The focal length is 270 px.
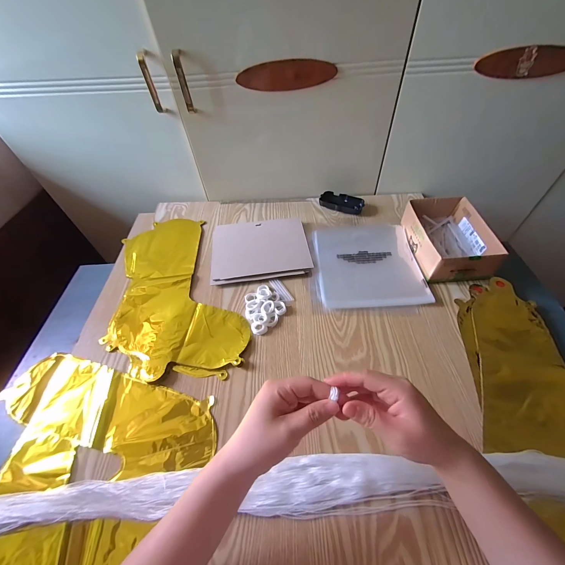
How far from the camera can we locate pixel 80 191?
2.528ft

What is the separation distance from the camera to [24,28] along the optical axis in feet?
1.997

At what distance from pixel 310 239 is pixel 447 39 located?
64.6 cm

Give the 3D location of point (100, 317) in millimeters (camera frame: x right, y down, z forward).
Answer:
(-352, 66, 519)

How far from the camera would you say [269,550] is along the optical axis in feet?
1.010

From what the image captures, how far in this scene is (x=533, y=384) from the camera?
1.282ft

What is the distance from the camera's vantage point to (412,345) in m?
0.449

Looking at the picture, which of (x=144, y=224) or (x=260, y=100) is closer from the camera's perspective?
(x=260, y=100)

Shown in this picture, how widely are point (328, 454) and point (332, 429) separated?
0.032 m

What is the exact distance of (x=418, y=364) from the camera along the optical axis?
16.94 inches

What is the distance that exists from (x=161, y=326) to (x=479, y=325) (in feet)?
1.879

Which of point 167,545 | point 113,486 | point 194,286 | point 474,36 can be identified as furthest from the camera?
point 474,36

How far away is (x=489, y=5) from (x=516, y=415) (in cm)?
85.3

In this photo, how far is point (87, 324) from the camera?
521mm

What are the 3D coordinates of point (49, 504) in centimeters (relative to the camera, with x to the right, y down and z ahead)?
(-27.9, 26.5, 32.4)

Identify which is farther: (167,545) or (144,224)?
(144,224)

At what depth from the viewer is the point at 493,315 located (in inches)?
18.52

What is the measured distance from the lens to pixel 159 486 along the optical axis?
337mm

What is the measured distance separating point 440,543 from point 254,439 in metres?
0.271

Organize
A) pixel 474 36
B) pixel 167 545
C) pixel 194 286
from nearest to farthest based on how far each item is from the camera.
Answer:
pixel 167 545 < pixel 194 286 < pixel 474 36

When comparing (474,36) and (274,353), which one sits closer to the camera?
(274,353)

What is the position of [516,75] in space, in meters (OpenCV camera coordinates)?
(0.469, -0.416, 0.521)

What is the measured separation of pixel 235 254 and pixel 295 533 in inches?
18.17
